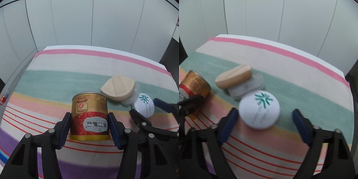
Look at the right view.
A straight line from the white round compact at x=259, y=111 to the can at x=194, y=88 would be 9.8 cm long.
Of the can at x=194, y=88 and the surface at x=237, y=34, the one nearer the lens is the can at x=194, y=88.
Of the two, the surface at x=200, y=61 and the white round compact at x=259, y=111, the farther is the surface at x=200, y=61.
